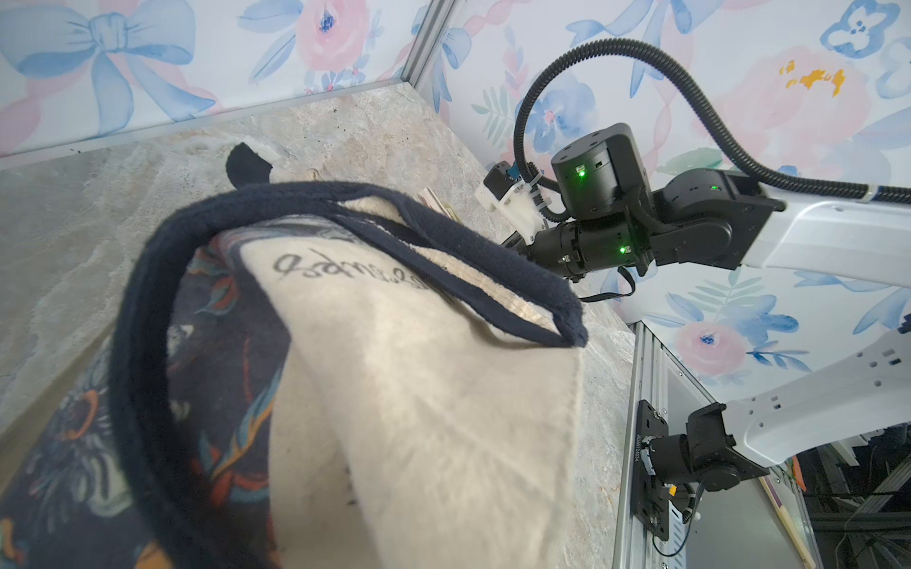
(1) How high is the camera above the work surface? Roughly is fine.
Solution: 33 cm
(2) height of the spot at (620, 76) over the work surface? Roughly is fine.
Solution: 25 cm
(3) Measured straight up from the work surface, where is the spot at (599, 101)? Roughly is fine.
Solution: 20 cm
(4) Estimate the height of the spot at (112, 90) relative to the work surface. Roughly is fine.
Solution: 3 cm
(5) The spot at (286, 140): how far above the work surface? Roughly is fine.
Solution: 0 cm
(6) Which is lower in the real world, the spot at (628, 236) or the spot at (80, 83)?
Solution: the spot at (80, 83)
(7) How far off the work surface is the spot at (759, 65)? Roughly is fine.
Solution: 37 cm
